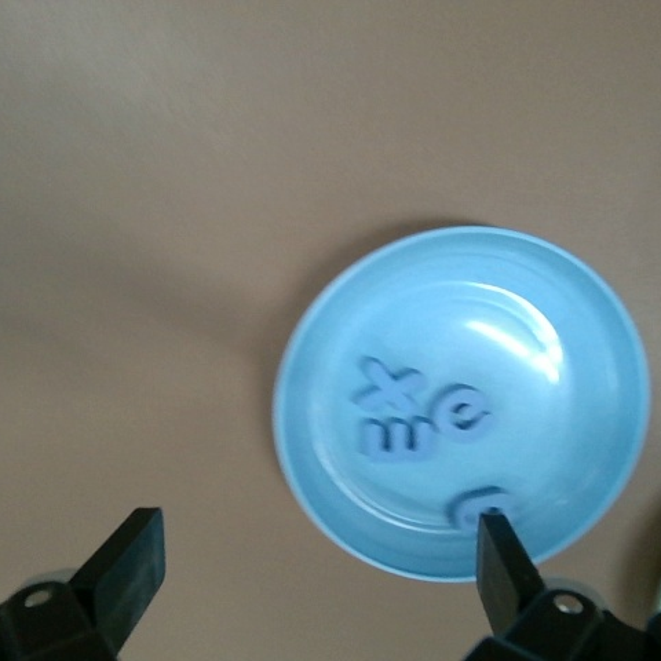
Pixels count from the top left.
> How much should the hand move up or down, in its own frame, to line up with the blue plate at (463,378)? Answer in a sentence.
In gripper coordinates, the vertical correction needed to align with the blue plate at (463,378) is 2.7cm up.
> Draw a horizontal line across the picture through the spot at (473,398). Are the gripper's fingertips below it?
Yes.
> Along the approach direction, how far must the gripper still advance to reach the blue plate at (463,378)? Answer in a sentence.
The forward distance from the fingertips along the gripper's axis to the blue plate at (463,378) is 13.6cm.
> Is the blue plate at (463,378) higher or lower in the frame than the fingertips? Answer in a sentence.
In the frame, the blue plate at (463,378) appears higher than the fingertips.
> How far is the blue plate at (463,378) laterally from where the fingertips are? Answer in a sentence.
The sideways correction needed to align the end effector with the blue plate at (463,378) is 7.0cm right.
